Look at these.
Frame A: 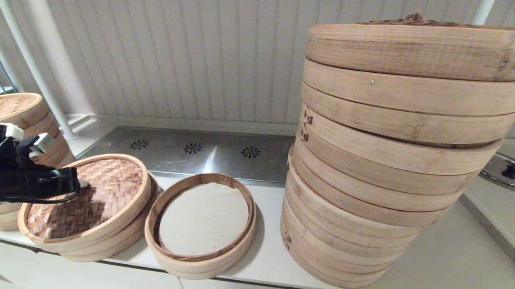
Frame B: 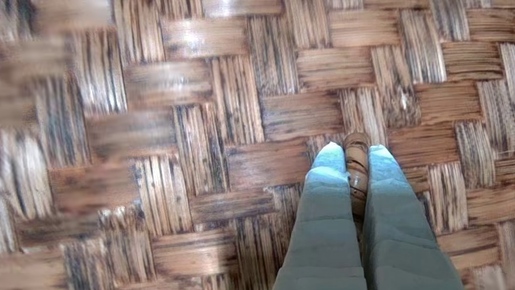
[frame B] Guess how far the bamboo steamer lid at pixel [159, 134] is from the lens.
13.8cm
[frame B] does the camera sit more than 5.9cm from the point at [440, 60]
yes
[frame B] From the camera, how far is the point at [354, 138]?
13.7cm
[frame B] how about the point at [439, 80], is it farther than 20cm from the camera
no
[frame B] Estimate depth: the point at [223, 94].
14.1cm
